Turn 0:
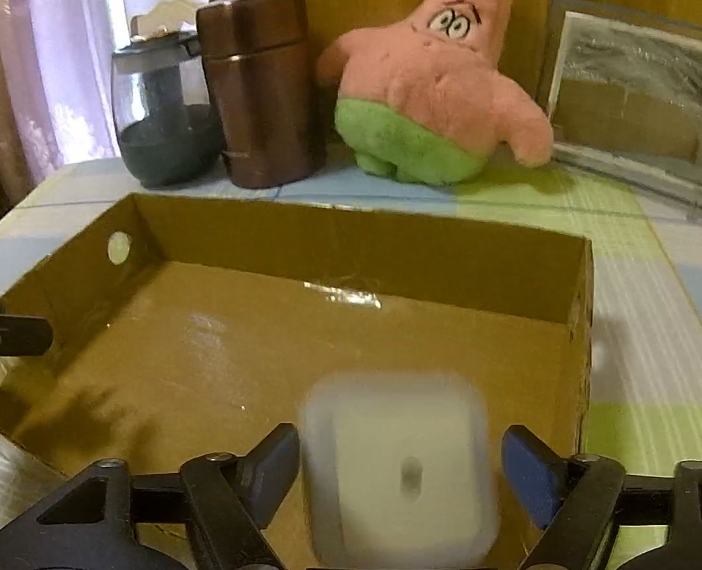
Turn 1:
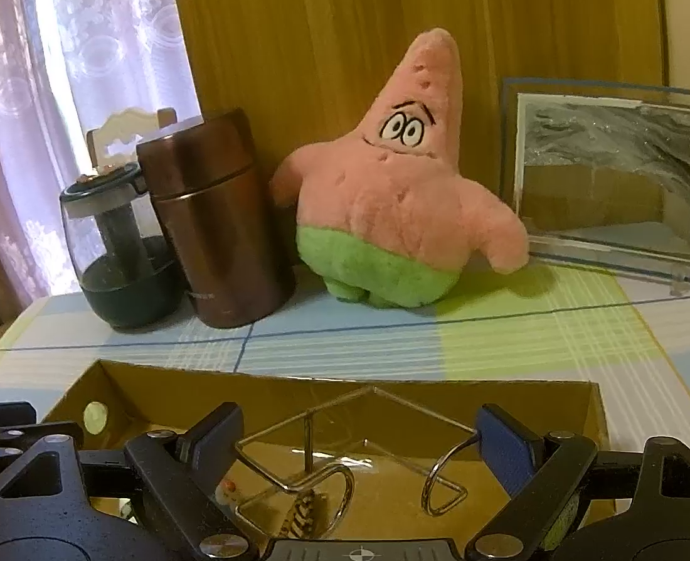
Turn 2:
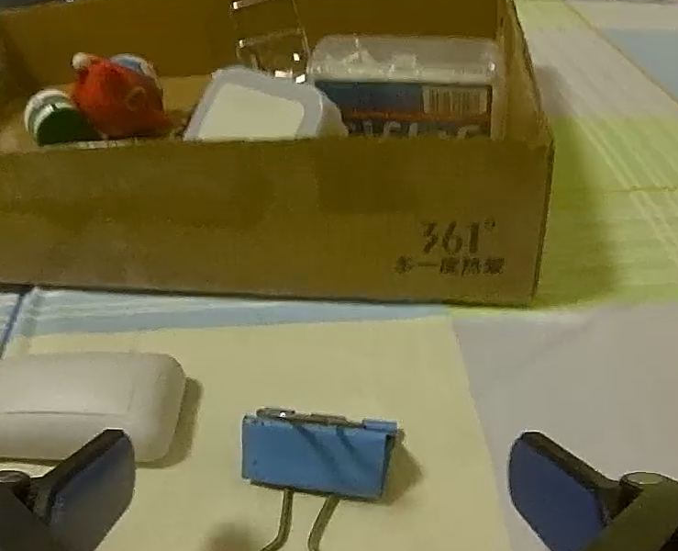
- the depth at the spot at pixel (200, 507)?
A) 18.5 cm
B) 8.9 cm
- A) 18.5 cm
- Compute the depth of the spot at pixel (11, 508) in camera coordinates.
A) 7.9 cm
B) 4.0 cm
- A) 7.9 cm
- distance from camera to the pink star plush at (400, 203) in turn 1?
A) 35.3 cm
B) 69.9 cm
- A) 35.3 cm
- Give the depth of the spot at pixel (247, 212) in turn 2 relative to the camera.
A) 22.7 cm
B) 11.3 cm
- A) 22.7 cm
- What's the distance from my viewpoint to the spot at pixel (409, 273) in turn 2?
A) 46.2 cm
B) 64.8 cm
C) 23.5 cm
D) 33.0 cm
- C) 23.5 cm
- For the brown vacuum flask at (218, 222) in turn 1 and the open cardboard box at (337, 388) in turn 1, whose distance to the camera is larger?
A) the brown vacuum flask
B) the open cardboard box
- A) the brown vacuum flask
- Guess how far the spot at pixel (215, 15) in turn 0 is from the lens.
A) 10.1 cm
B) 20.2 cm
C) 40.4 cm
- C) 40.4 cm
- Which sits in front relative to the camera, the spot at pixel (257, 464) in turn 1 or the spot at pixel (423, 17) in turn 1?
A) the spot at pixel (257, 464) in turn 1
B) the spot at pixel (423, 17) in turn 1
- A) the spot at pixel (257, 464) in turn 1
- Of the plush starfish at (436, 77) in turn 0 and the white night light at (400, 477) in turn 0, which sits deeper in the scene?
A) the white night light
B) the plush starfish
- B) the plush starfish
